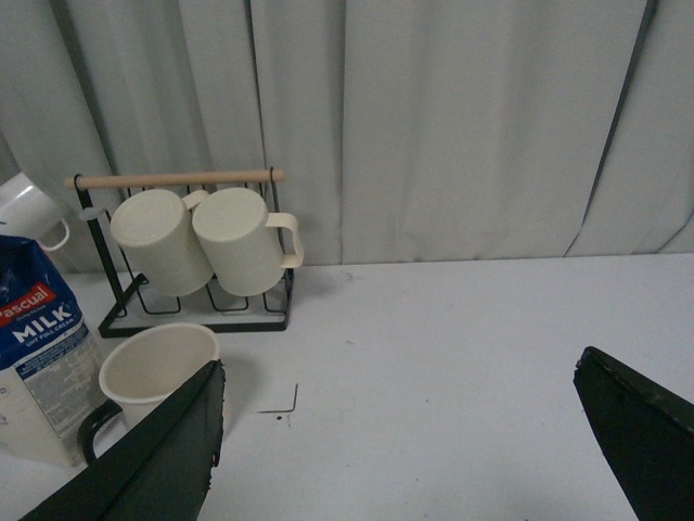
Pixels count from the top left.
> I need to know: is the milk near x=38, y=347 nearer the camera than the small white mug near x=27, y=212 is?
Yes
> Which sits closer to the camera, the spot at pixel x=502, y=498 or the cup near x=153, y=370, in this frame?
The spot at pixel x=502, y=498
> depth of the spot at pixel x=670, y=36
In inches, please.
18 in
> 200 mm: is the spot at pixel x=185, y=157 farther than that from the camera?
Yes
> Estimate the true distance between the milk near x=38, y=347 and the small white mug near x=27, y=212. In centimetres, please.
24 cm
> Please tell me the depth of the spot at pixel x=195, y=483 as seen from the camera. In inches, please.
3 in
